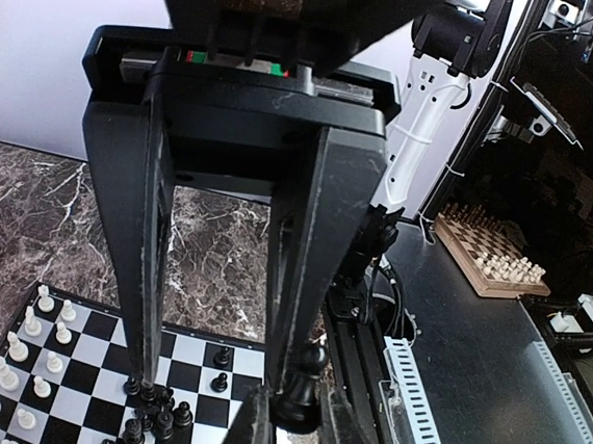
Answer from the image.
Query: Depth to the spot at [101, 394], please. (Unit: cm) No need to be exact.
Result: 26
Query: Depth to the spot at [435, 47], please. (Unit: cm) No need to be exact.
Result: 34
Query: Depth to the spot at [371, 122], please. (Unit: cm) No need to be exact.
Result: 10
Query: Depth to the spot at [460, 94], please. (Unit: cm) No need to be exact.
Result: 35
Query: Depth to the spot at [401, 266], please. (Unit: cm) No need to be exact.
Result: 62
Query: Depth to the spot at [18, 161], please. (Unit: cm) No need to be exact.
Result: 47
